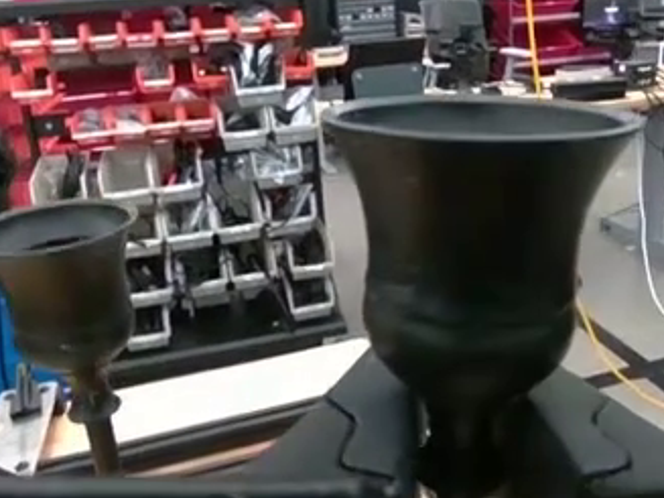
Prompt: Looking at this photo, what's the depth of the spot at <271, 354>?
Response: Roughly 86.0 inches.

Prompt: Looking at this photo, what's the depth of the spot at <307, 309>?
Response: Roughly 90.2 inches.

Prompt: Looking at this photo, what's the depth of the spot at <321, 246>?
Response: Roughly 89.4 inches.

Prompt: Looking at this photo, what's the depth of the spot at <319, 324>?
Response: Roughly 90.2 inches.

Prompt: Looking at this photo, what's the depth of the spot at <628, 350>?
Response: Roughly 86.8 inches.

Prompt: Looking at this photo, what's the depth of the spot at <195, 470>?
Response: Roughly 20.3 inches.

